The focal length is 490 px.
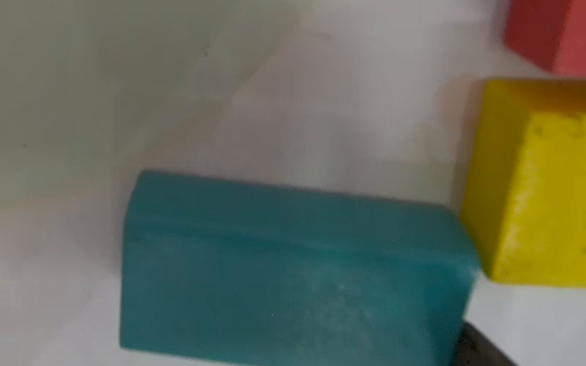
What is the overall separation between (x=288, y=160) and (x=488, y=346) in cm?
4.5

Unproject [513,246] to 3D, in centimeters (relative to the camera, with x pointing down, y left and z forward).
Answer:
(0.8, -3.5, 9.1)

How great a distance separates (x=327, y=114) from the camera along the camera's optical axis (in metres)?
0.091

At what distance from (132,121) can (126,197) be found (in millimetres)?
16

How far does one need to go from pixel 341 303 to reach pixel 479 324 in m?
0.041

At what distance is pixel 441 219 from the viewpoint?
3.88 inches

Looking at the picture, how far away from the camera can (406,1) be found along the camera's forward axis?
0.269 feet

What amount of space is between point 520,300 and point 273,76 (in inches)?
2.74

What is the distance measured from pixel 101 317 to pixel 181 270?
0.037 meters

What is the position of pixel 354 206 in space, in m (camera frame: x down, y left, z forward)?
(0.003, -0.010, 0.096)

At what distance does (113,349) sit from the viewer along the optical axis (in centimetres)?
11.7

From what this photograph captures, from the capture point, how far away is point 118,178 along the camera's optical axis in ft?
0.316

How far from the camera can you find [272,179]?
0.097m

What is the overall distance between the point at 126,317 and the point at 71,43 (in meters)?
0.048

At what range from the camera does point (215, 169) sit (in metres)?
0.096

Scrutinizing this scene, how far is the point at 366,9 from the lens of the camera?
8.2cm

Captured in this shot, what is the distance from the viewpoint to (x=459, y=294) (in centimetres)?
9.4

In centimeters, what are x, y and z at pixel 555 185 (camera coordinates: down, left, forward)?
(-0.1, -4.0, 8.6)
